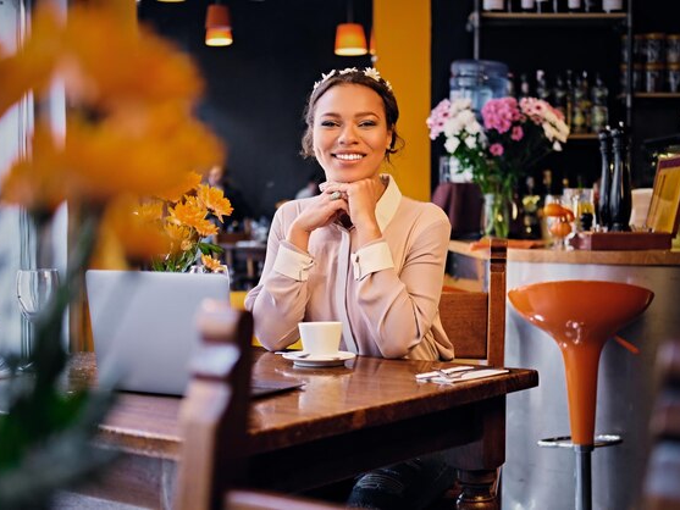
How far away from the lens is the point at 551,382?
369cm

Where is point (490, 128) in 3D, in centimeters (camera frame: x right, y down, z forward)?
(70, -59, 488)

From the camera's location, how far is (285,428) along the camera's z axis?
138cm

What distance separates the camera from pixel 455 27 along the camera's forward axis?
23.0 feet

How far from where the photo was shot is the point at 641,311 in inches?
131

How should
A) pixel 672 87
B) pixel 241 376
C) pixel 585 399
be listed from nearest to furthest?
pixel 241 376, pixel 585 399, pixel 672 87

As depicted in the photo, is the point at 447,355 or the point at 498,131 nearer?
the point at 447,355

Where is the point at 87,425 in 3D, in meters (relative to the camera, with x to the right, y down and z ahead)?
(-0.11, 0.07, 0.45)

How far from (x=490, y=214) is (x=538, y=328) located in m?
1.30

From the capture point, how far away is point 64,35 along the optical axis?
41 cm

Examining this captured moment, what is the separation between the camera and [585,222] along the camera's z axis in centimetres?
397

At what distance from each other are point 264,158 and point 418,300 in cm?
785

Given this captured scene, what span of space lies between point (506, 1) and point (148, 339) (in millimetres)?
5812

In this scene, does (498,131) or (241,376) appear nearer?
(241,376)

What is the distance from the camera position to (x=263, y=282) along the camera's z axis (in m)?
2.56

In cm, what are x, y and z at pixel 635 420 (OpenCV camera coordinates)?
(98, 55, 348)

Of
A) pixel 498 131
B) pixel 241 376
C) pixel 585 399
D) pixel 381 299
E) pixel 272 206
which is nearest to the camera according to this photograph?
pixel 241 376

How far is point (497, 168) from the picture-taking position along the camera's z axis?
489cm

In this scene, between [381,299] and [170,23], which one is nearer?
[381,299]

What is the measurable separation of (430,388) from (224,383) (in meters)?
1.12

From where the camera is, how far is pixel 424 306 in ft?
7.94

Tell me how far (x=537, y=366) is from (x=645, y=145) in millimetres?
1174

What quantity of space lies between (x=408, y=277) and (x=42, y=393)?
2060 millimetres
